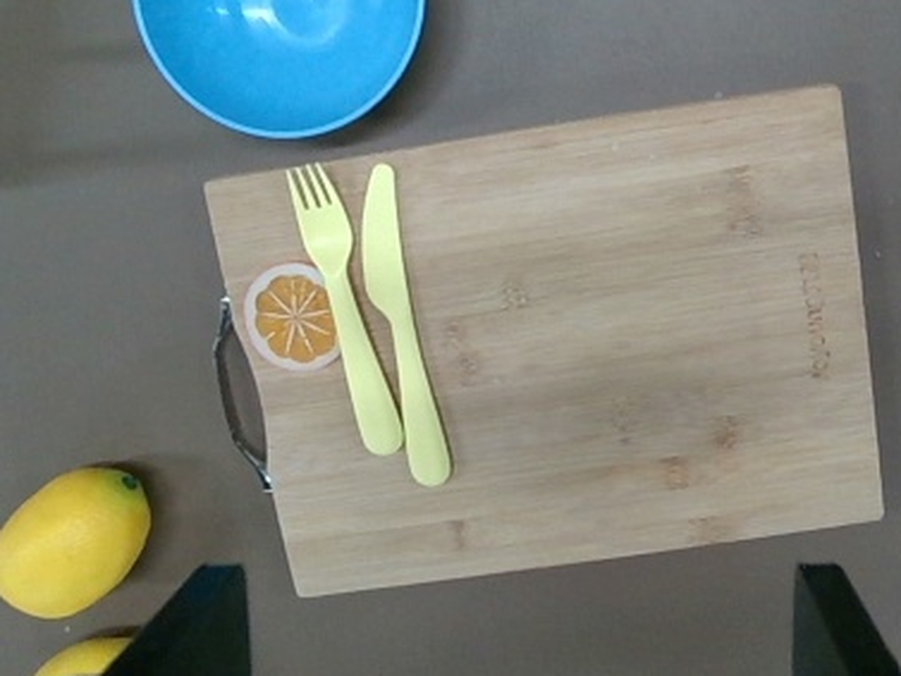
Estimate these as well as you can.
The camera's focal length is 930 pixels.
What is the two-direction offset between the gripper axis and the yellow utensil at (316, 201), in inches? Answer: It's 4.9 inches left and 2.0 inches up.
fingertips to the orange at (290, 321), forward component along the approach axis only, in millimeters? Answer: I'd say 319 millimeters.
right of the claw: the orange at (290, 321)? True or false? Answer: False
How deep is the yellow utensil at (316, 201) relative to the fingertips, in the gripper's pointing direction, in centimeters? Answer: Around 31.5 centimeters forward.
